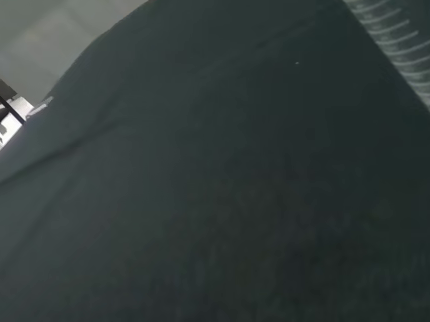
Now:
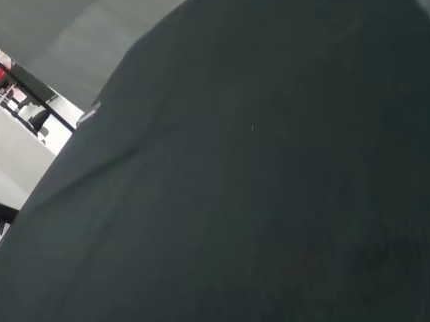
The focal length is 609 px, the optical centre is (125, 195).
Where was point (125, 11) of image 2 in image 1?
[92, 14]
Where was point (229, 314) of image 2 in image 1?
[152, 313]
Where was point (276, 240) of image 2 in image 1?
[209, 237]
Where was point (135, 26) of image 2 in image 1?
[101, 30]
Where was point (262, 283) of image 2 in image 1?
[190, 281]
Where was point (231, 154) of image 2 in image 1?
[175, 149]
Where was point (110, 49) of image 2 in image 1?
[74, 51]
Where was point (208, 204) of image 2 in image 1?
[145, 198]
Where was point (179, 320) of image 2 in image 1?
[100, 318]
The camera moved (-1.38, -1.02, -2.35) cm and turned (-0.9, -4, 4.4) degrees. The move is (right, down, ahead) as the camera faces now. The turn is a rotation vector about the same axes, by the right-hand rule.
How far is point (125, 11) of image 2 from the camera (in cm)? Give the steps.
Match in image 1: (92, 14)
Lens distortion: small
Without the rotation = (92, 14) rotated by (0.9, 4, -4.4) degrees = (120, 5)
Parallax in y = 5 - 11 = -6 px, too small to triangulate
Depth ≈ 215.3 cm
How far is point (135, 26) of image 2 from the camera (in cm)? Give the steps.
Match in image 1: (101, 30)
Lens distortion: small
Without the rotation = (101, 30) rotated by (0.9, 4, -4.4) degrees = (130, 21)
Parallax in x = 130 - 135 = -5 px, too small to triangulate
Depth ≈ 220.8 cm
